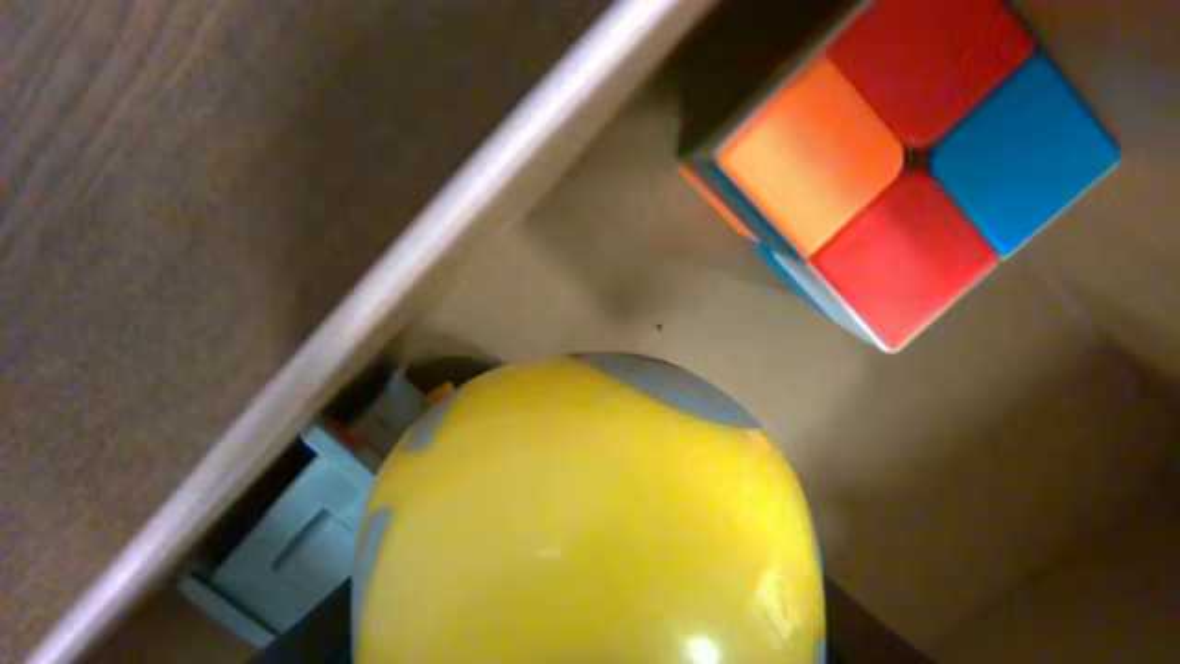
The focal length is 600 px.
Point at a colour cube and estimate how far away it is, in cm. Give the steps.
Pixel: (908, 148)
Opposite edges: (806, 43), (995, 265)
Apparent size = √((995 - 806)² + (265 - 43)²) = 292 px
True size ≈ 4.8 cm
Distance from the camera = focal length × true size / apparent size = 600 × 4.8 / 292 = 9.9 cm
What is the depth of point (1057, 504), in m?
0.168
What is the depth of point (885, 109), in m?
0.094
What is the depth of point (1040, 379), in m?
0.159
